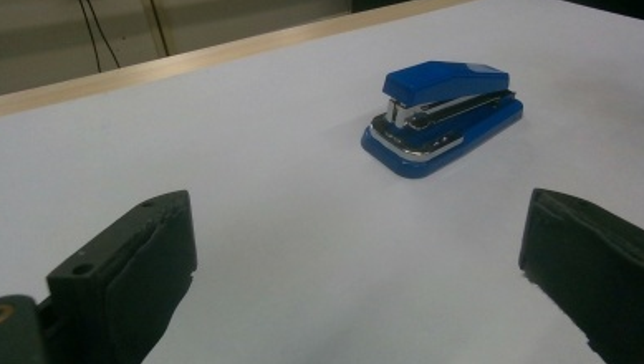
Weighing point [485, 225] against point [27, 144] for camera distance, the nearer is point [485, 225].
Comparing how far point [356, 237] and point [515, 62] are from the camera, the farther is point [515, 62].
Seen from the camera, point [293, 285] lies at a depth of 0.18 metres.
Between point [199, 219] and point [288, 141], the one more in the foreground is point [199, 219].
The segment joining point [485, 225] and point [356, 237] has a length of 0.08 metres.
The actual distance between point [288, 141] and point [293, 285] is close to 0.12 metres.
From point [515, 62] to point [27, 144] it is 0.44 metres.
